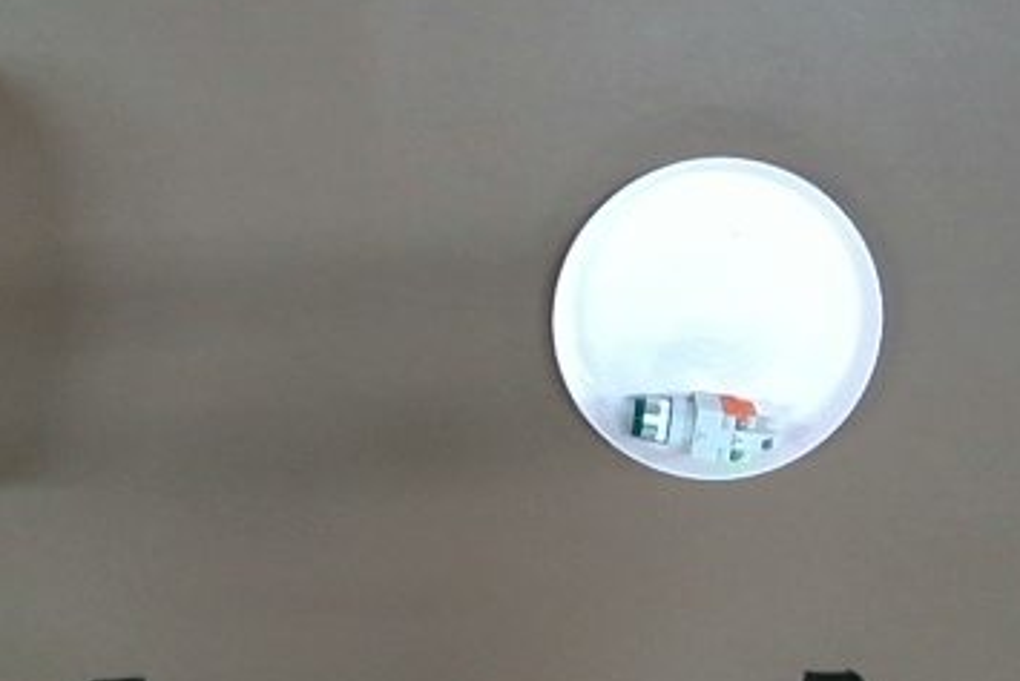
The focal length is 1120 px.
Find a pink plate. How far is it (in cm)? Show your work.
Pixel: (716, 288)
Edges: (553, 320), (883, 320)
Apparent size = 883 - 553 = 330 px
Actual size ≈ 18.6 cm
Distance = focal length · actual size / apparent size = 1120 · 18.6 / 330 = 63.1 cm
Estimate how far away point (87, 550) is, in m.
0.682
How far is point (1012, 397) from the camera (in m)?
0.642
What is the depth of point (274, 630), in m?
0.686
